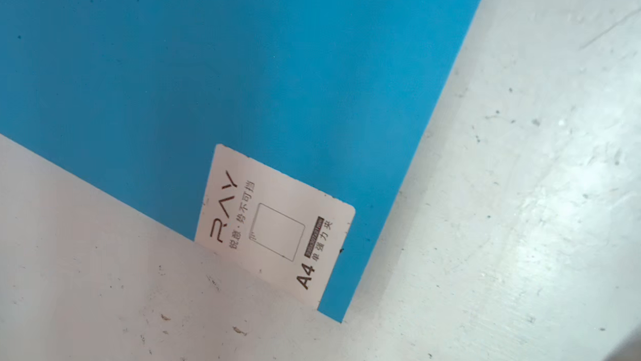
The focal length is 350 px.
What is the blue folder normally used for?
Holding paper documents
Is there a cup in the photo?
No, there isn't
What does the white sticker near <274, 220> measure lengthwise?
0.082 meters
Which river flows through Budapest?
The Danube flows through Budapest.
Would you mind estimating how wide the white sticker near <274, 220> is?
0.056 meters
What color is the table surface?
White or light grey
